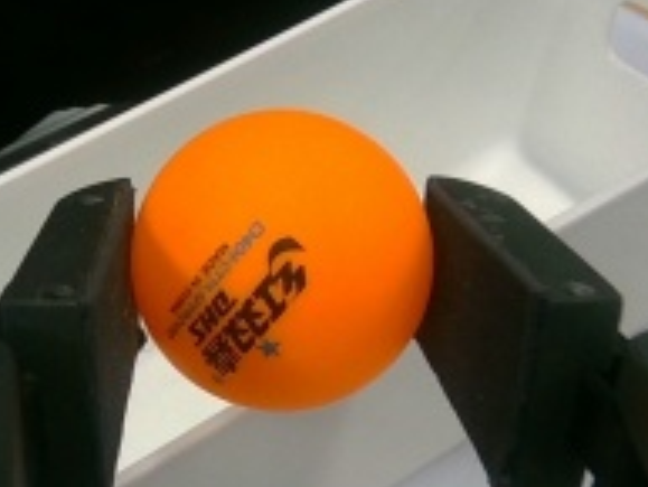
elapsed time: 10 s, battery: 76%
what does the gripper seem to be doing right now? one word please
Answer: grasping
Compared to the spot at pixel (297, 394), how much farther from the lens is the bin at (595, 55) (inches)?
Answer: about 6.1 inches
How far back from the lens is the orange ping-pong ball at (283, 256) (inches)?
Answer: about 3.5 inches
What distance separates the spot at pixel (354, 78) from the camera (inches)?
Answer: about 9.1 inches
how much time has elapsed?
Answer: 10 seconds
Does the camera see the spot at pixel (293, 290) at a greater distance than the spot at pixel (471, 132)?
Answer: no
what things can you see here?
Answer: an orange ball with printing on it, two dark gripper fingers and a white container.
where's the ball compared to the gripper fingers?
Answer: the ball is between the two gripper fingers.
